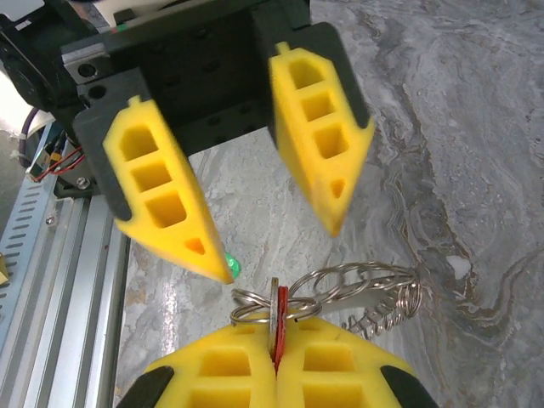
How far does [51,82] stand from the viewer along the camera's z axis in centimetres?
30.6

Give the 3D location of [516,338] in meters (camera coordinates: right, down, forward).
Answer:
(0.182, 0.100, 0.245)

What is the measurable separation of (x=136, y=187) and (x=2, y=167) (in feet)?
1.39

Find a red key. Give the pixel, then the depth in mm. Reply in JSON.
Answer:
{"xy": [281, 315], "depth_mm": 79}

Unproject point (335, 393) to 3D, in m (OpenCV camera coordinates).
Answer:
(0.011, 0.034, 0.059)

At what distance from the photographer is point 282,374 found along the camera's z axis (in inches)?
2.42

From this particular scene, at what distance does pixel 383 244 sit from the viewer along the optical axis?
0.30m

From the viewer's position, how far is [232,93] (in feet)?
0.48

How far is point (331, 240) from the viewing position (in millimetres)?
307

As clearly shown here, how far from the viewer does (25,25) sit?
28.7 centimetres

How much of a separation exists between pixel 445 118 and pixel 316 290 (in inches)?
10.14

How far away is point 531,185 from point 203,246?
349mm

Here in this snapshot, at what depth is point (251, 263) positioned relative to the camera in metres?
0.30

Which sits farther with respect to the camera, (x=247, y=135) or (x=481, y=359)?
(x=247, y=135)

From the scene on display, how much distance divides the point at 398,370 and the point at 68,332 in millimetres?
307

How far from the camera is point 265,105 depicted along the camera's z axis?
149 mm

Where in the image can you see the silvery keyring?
(374,284)

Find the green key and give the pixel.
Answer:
[231,267]

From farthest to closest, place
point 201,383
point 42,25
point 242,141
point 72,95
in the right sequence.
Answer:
1. point 242,141
2. point 72,95
3. point 42,25
4. point 201,383

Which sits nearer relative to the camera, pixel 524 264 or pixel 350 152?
pixel 350 152
